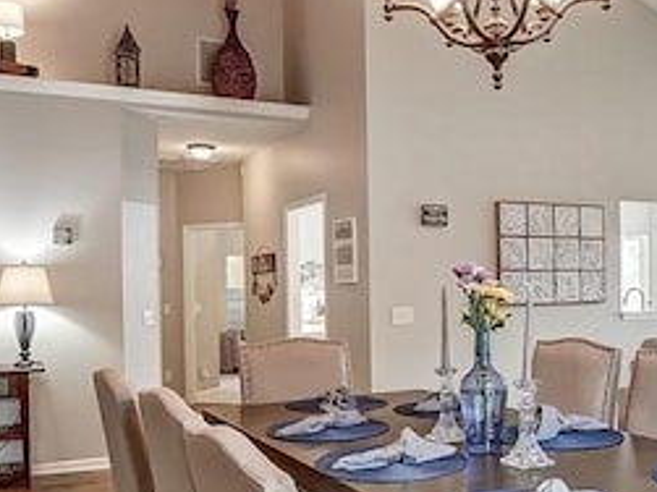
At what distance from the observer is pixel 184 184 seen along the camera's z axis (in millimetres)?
8661

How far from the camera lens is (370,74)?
5.28 metres

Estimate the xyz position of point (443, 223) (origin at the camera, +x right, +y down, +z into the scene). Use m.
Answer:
(0.80, -0.15, 5.37)

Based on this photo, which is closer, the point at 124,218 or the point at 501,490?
the point at 501,490

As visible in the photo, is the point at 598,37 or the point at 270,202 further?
the point at 270,202

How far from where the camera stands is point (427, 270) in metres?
5.34

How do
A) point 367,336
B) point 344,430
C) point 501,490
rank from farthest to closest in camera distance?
point 367,336 → point 344,430 → point 501,490

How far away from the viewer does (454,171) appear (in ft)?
17.8

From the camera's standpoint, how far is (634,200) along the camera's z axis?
19.7 feet

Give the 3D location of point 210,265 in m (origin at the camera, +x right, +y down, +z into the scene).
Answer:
(-1.24, 0.23, 9.10)

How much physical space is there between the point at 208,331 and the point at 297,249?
8.28ft

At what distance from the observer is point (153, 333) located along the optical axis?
245 inches

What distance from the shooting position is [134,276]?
19.9 feet

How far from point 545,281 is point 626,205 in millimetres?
1164

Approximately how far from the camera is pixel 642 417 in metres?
2.51

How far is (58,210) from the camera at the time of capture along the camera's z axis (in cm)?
584

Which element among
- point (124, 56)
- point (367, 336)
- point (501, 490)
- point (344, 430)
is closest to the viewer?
point (501, 490)

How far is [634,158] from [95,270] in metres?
4.10

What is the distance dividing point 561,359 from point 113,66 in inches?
183

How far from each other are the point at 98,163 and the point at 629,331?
410 cm

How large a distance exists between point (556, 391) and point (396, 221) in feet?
8.15

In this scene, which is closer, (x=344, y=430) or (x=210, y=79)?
(x=344, y=430)

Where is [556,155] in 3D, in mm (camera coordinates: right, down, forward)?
(1702, -669, 5742)
